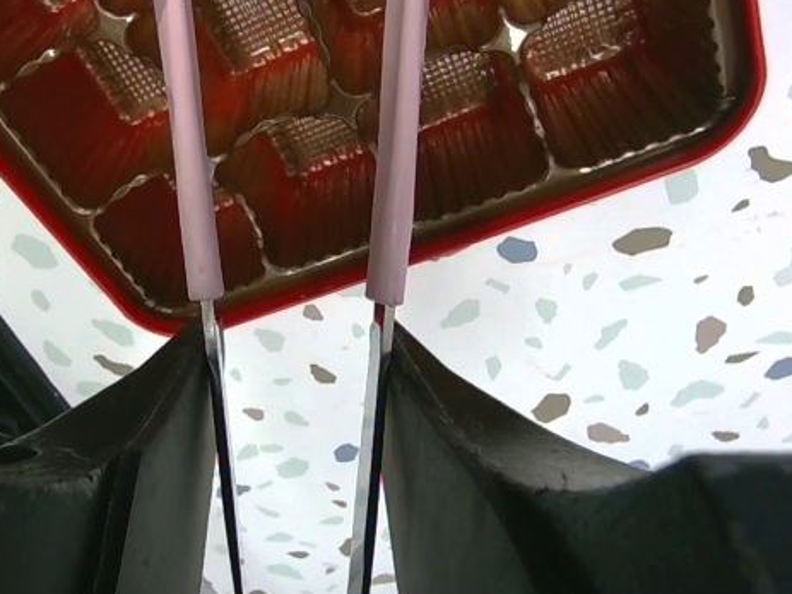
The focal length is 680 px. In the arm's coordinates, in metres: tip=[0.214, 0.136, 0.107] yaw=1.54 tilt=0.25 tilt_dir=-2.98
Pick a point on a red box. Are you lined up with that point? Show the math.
Red box: at (307, 161)
Spot straight below the gripper: (312, 129)
Gap right in the image ≈ -0.002 m
Gap up in the image ≈ -0.012 m
Image right, in the arm's axes = (cos(yaw), sin(yaw)) = (cos(1.54), sin(1.54)) = (0.031, 1.000)
Image up, in the arm's axes = (-sin(yaw), cos(yaw)) = (-1.000, 0.031)
Move = gap right * image right + gap up * image up = -0.002 * (0.031, 1.000) + (-0.012) * (-1.000, 0.031) = (0.012, -0.002) m
Goal = tip + move = (0.214, 0.136) + (0.012, -0.002) = (0.226, 0.134) m
Distance to move = sqrt(0.012^2 + (-0.002)^2) = 0.012 m
Lined up (within 0.02 m)? 0.012 < 0.02, so yes
